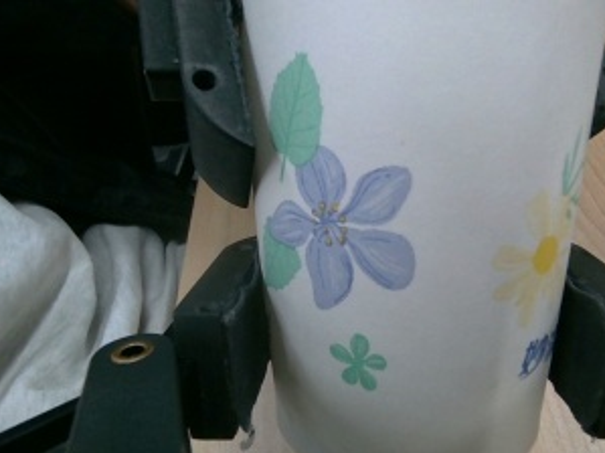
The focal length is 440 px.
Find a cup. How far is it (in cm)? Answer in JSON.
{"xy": [421, 96], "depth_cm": 5.4}
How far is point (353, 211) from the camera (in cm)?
6.1
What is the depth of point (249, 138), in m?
0.067
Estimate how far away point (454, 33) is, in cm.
5.2
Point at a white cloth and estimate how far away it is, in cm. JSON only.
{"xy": [43, 296], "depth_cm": 23.2}
